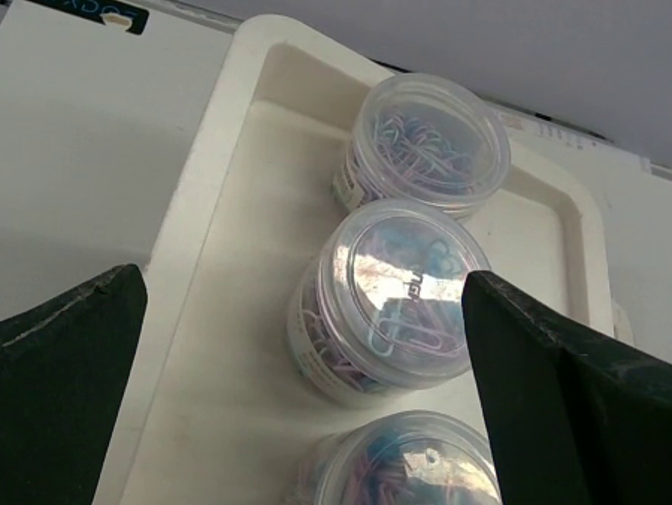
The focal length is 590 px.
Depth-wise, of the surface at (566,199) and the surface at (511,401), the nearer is the surface at (511,401).
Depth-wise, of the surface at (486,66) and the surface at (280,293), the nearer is the surface at (280,293).
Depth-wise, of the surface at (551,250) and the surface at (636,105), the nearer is the surface at (551,250).
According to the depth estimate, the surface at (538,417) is 10 centimetres from the camera.
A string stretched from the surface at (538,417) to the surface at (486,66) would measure 61 centimetres.
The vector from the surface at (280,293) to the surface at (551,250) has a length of 14 centimetres.
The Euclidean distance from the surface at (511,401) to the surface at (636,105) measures 68 centimetres.
